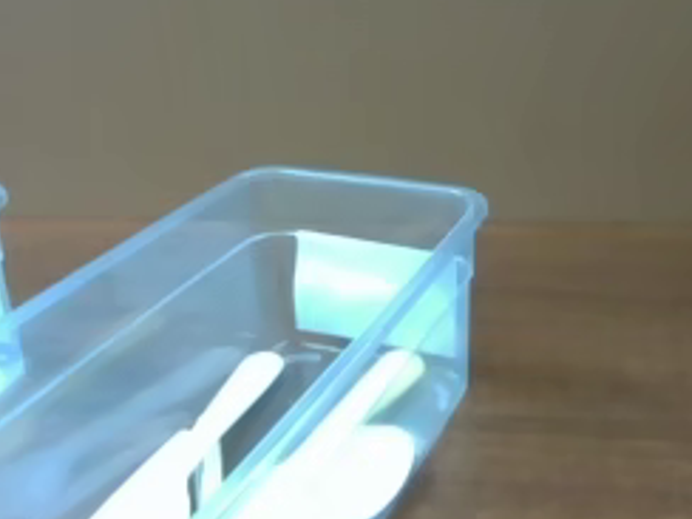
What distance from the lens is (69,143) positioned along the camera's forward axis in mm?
652

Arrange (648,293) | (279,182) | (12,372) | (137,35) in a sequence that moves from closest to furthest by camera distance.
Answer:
(12,372) → (279,182) → (648,293) → (137,35)

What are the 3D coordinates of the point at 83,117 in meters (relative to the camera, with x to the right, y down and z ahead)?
(-0.172, -0.095, 0.641)

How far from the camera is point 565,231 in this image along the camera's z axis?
595 millimetres

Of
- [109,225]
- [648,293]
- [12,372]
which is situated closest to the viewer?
[12,372]

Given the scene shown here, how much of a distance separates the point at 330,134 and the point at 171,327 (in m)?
0.23

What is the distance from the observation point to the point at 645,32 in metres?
0.54

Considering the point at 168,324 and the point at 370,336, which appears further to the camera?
the point at 168,324

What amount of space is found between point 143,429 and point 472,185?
29.3 cm

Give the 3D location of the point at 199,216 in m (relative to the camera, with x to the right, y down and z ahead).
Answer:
(-0.064, -0.019, 0.429)

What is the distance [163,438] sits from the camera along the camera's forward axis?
0.42 m

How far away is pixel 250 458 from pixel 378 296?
0.22 metres

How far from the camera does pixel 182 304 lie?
0.43 m

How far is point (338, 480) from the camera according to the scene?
321 millimetres

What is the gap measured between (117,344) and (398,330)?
0.409ft

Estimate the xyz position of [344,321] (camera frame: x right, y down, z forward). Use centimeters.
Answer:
(0.1, 3.2, 47.7)

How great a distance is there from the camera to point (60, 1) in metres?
0.60

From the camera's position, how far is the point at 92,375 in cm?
37.9

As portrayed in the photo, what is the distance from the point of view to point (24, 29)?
0.62 m

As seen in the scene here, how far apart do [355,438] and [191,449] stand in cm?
11.7

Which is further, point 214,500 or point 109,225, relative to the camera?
point 109,225

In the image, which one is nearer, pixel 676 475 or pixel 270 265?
pixel 676 475

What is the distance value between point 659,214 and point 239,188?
301mm
